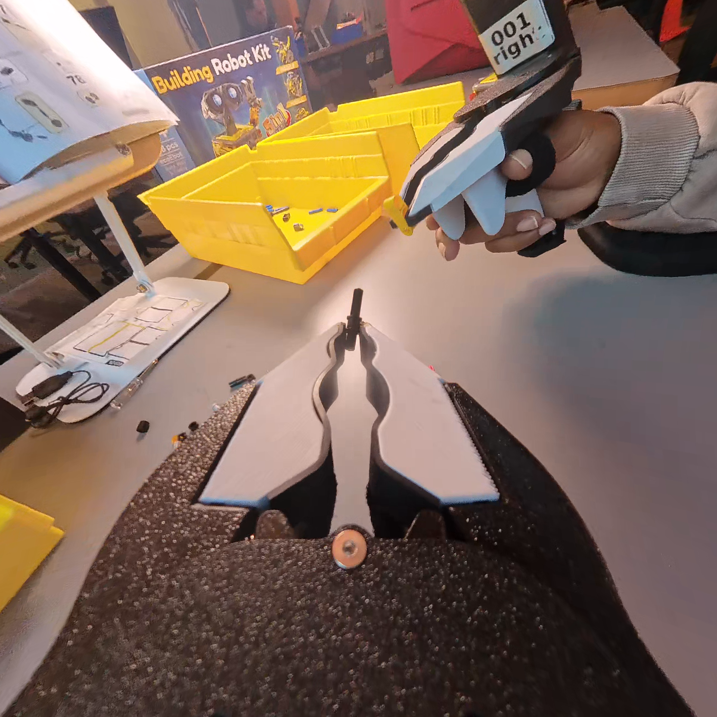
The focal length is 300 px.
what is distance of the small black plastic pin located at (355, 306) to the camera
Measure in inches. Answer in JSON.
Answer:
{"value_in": 6}
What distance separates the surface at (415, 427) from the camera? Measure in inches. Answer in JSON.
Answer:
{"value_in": 3}
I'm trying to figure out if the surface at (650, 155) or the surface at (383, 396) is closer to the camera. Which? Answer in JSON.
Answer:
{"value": "surface at (383, 396)"}
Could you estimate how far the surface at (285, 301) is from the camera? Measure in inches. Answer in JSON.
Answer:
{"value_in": 14}
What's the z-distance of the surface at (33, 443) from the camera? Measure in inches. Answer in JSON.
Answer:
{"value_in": 11}
